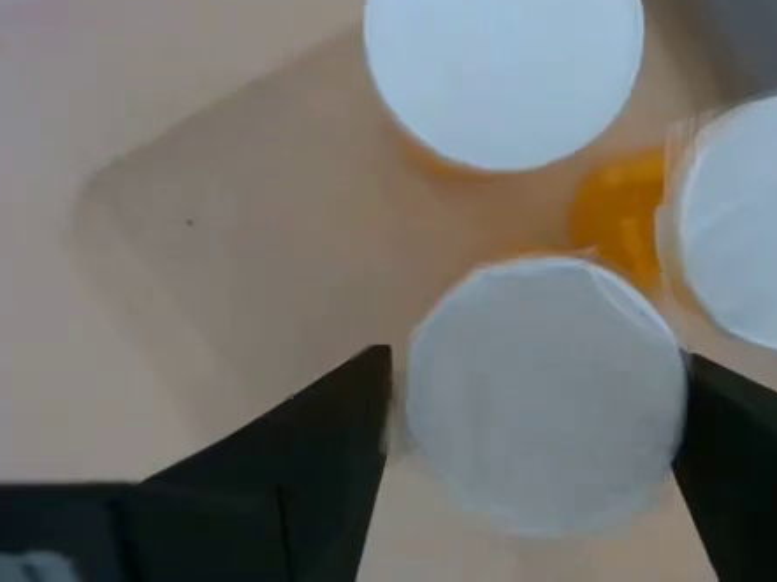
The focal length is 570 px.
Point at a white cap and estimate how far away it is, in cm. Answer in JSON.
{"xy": [503, 27], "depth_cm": 8.7}
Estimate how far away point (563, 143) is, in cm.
9.0
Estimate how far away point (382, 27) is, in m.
0.087
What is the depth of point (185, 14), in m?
0.143
